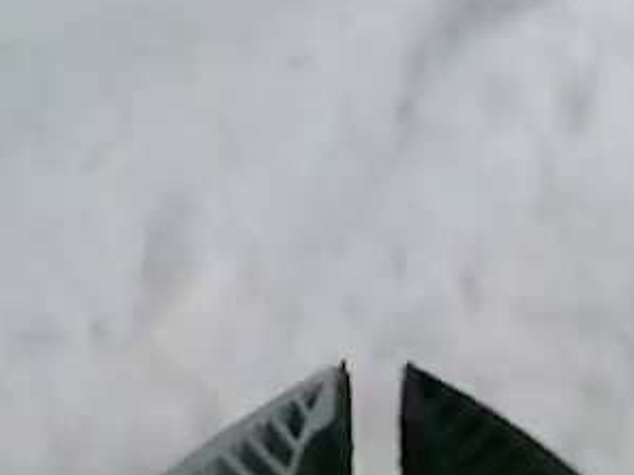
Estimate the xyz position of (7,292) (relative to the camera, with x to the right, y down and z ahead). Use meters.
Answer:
(-0.061, 0.011, 0.199)

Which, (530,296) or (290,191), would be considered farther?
(290,191)

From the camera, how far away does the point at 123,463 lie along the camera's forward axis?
179 mm

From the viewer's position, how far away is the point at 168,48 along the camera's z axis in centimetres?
21.4

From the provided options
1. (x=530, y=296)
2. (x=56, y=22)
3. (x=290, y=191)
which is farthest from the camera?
(x=56, y=22)

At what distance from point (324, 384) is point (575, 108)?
0.087 m

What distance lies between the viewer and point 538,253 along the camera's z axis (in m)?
0.176

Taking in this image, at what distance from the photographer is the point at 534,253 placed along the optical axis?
0.577ft

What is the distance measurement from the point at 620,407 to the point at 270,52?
0.333ft

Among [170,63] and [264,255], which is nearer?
[264,255]

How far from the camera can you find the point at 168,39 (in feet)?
0.703

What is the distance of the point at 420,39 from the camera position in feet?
0.654

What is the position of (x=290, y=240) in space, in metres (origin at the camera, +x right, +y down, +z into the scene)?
(-0.005, 0.001, 0.189)

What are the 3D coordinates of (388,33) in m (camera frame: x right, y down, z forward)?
(0.015, -0.043, 0.202)

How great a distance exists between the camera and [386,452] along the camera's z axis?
0.168 m

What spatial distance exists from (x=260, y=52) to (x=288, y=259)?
48mm

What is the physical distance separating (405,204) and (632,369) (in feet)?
0.169

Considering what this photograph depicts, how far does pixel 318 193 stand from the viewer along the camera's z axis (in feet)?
0.628

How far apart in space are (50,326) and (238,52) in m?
0.068

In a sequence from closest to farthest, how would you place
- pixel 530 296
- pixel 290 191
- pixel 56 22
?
pixel 530 296 < pixel 290 191 < pixel 56 22

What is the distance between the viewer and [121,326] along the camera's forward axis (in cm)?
19.0

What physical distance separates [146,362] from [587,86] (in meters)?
0.100

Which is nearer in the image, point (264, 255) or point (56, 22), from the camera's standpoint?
point (264, 255)
